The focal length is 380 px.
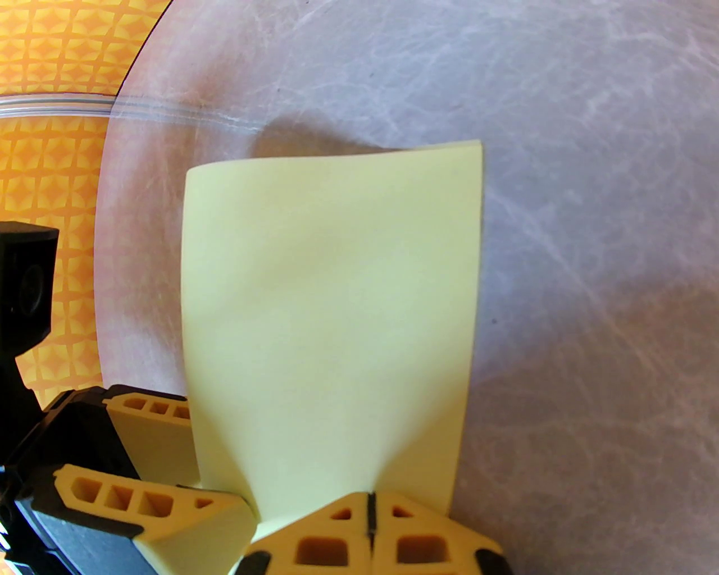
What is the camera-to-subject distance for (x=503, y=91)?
0.062 metres

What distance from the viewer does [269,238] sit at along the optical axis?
94 mm

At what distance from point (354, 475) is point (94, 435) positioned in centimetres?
11.7

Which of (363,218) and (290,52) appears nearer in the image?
(363,218)

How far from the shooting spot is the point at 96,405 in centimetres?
11.8

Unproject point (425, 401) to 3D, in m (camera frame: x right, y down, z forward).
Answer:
(0.013, 0.020, 0.078)

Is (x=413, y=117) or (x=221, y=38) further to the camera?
(x=221, y=38)

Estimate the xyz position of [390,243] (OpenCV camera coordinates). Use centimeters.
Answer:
(0.5, -1.4, 8.0)

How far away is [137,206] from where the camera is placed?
0.246 m

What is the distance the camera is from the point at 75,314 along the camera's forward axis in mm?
505

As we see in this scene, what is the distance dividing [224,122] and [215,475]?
138 millimetres

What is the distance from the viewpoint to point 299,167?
91 millimetres

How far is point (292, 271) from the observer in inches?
3.66

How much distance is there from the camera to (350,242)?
86mm

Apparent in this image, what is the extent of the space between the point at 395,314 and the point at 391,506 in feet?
0.147

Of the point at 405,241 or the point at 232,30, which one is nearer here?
the point at 405,241

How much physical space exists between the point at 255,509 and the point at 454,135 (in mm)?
116

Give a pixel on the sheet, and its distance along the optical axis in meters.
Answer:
(332, 314), 0.089 meters
